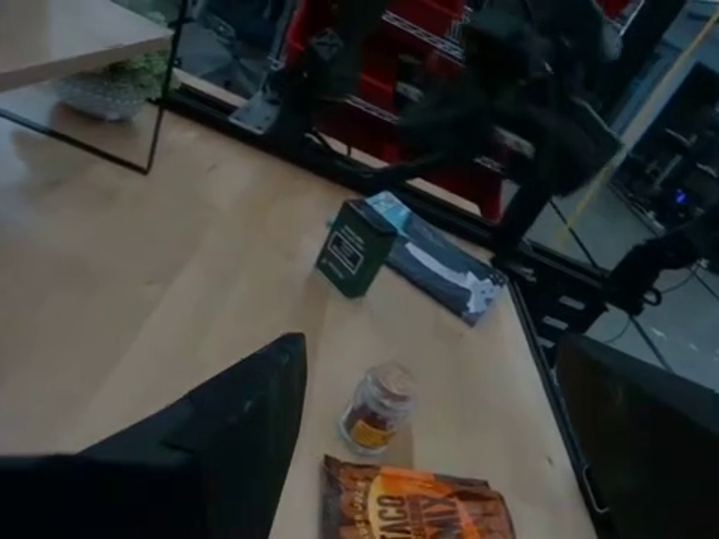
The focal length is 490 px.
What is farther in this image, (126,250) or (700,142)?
(700,142)

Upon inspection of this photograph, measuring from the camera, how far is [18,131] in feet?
1.591

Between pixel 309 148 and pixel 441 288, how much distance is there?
0.293 metres

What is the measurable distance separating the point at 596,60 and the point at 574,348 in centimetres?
42.9

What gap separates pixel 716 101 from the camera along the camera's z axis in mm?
4189

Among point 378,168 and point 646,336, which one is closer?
point 378,168

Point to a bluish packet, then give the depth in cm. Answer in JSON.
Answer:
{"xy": [430, 273], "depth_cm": 58.8}

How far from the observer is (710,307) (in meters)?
4.063

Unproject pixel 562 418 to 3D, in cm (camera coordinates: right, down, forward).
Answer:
(20.3, 14.9, 47.0)

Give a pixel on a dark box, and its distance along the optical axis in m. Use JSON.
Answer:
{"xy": [354, 250], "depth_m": 0.470}

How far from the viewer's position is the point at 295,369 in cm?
9.8

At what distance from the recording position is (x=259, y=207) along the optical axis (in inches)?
22.02

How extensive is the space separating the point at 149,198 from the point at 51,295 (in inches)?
6.54

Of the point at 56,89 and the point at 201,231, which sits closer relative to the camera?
the point at 201,231

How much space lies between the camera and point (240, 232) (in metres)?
0.503

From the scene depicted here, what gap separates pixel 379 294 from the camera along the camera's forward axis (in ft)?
1.702

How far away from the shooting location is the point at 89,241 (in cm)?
40.1

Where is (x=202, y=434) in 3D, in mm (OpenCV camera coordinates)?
(-20, 22, 65)

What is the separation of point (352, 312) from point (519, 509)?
0.725 feet
